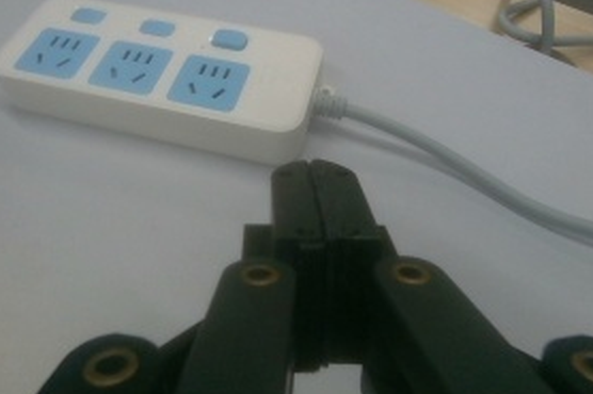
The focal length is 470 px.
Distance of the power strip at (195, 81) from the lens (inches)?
9.2 in

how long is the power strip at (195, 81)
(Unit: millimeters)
166 mm

